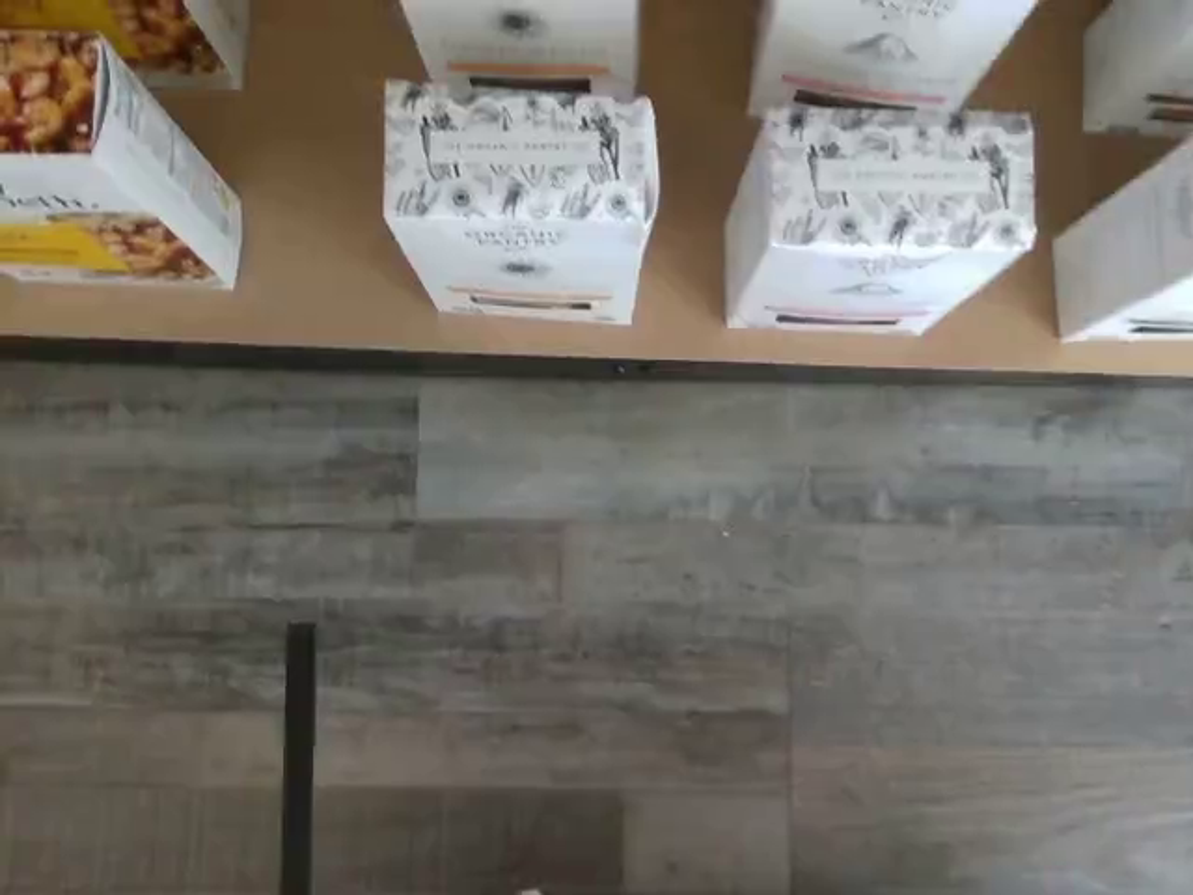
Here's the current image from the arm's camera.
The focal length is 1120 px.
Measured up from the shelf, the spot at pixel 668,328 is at 0.0 centimeters.
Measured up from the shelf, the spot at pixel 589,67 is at 6.6 centimeters.
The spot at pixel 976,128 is 18.4 centimeters above the shelf.
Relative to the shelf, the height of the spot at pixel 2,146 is 20.1 centimeters.
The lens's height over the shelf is 67.4 centimeters.
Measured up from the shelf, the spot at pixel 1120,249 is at 9.3 centimeters.
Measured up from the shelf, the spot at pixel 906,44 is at 11.7 centimeters.
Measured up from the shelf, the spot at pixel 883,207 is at 18.2 centimeters.
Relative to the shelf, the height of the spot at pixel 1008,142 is 18.4 centimeters.
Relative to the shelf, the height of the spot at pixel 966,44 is 12.4 centimeters.
